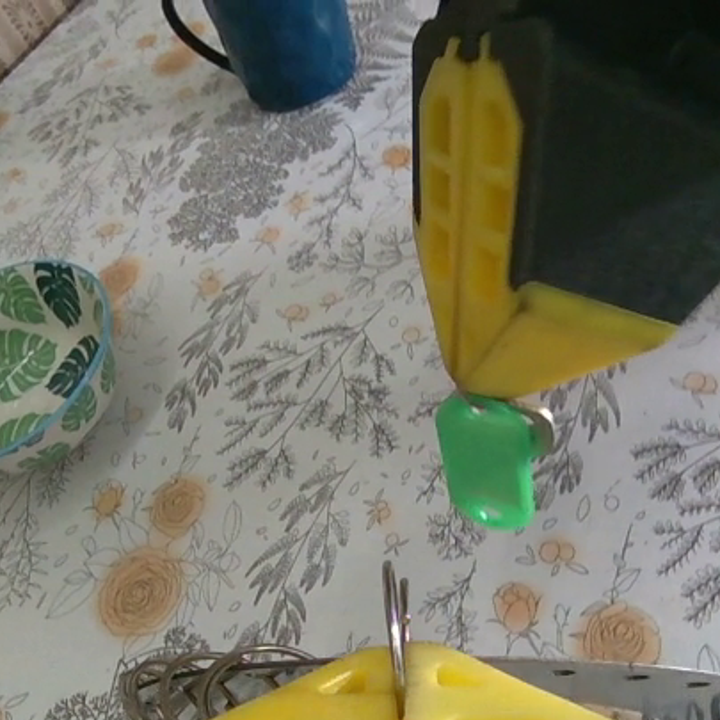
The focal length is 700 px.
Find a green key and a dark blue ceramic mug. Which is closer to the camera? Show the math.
Green key: at (493, 440), depth ≈ 14.6 cm
Dark blue ceramic mug: at (290, 48), depth ≈ 43.5 cm
Compare the depths: 14.6 < 43.5
Closer: green key
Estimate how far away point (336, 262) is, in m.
0.385
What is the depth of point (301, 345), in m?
0.358
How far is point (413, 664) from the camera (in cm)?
8.3
